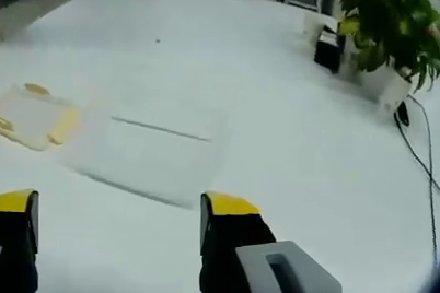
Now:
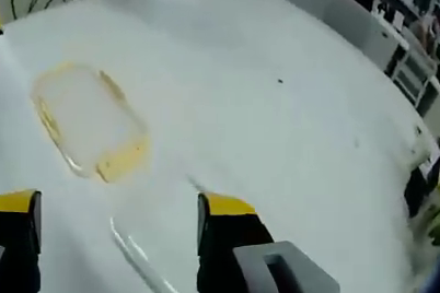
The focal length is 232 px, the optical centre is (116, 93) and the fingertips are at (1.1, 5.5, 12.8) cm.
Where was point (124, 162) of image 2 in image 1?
[65, 127]
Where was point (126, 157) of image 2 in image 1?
[65, 125]
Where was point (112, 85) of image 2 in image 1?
[36, 89]
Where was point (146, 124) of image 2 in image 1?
[71, 101]
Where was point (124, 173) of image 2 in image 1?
[68, 133]
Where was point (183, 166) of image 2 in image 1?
[107, 113]
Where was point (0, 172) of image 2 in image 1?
out of view
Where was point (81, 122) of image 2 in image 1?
[27, 121]
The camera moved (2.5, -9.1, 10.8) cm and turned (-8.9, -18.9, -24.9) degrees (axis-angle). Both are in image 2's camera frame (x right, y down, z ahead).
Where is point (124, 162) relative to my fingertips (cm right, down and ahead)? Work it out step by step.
Match in image 1: (65, 127)
Lens distortion: small
Corrected for the turn = (65, 127) rotated by (8.9, 18.9, 24.9) degrees = (139, 84)
Parallax in y = 84 - 162 = -78 px
Pixels from centre = 84 - 93 = -9 px
Depth = (focal length * move down - pixels from centre * move ahead) / parallax = (232 * (-9.1) - (-9) * 10.8) / (-78) = (-2111.2 - (-97.2)) / (-78) = -2014 / (-78) = 25.8 cm
Right of the camera ≈ 0.9 cm
Down from the camera ≈ 7.9 cm
From the fingertips = (right, down, depth) - fingertips = (0.9, 7.9, 25.8) - (1.1, 5.5, 12.8) = (-0.2, 2.4, 13.0) cm
Is that point where the fingertips would close? no
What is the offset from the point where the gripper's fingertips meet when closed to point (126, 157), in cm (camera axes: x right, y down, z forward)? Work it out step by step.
Match in image 1: (65, 125)
Lens distortion: small
Corrected for the turn = (65, 125) rotated by (8.9, 18.9, 24.9) degrees = (140, 82)
Parallax in y = 82 - 157 = -75 px
Pixels from centre = 82 - 93 = -11 px
Depth = (focal length * move down - pixels from centre * move ahead) / parallax = (232 * (-9.1) - (-11) * 10.8) / (-75) = (-2111.2 - (-118.8)) / (-75) = -1992.4 / (-75) = 26.6 cm
Right of the camera ≈ 1.2 cm
Down from the camera ≈ 7.6 cm
From the fingertips = (right, down, depth) - fingertips = (1.2, 7.6, 26.6) - (1.1, 5.5, 12.8) = (0.1, 2.1, 13.8) cm
Is that point where the fingertips would close? no
